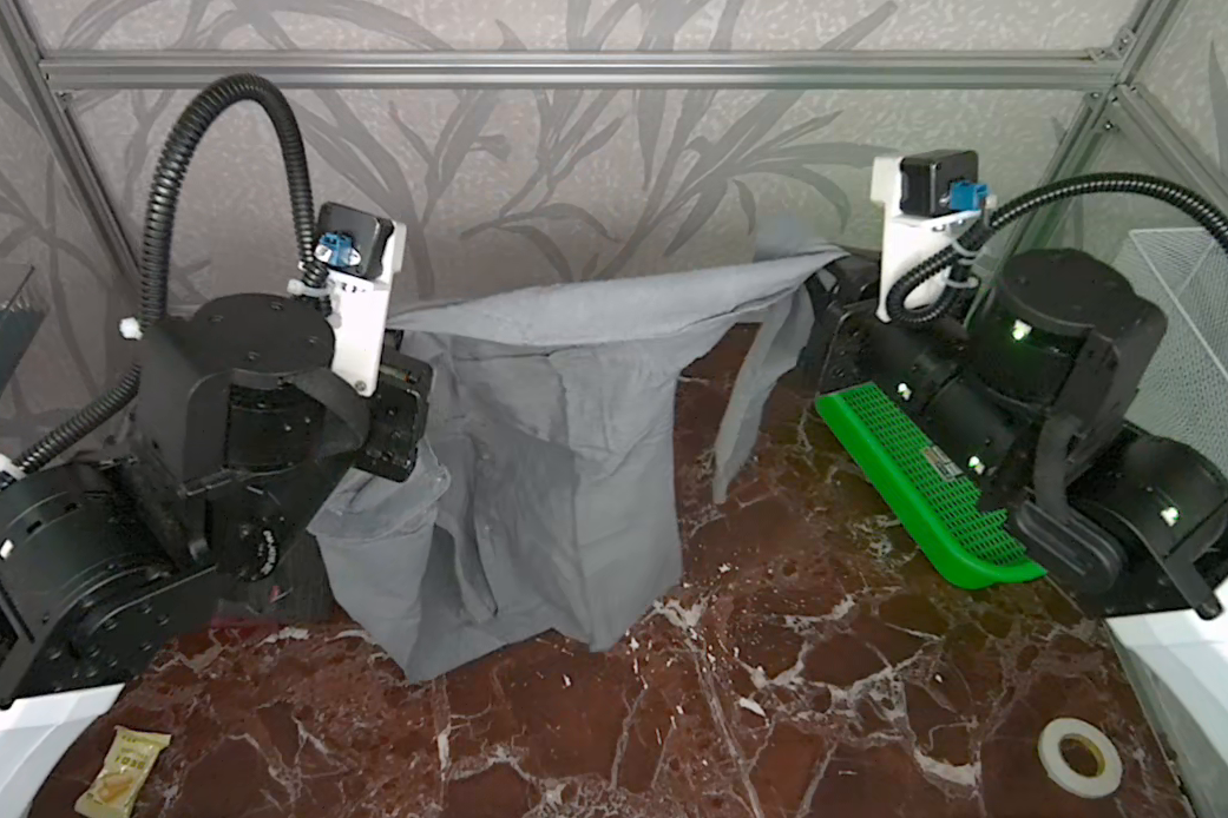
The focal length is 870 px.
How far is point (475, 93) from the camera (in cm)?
102.2
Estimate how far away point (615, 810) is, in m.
0.832
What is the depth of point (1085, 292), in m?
0.396
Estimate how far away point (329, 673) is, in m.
0.918
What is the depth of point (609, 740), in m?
0.878
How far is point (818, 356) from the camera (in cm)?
52.6
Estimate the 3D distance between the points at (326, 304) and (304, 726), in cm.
61.8
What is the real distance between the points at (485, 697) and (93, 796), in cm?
38.4
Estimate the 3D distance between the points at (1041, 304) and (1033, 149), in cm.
83.5
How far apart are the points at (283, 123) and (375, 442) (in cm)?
17.6
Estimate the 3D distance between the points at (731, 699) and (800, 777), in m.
0.095
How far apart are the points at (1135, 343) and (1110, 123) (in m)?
0.794
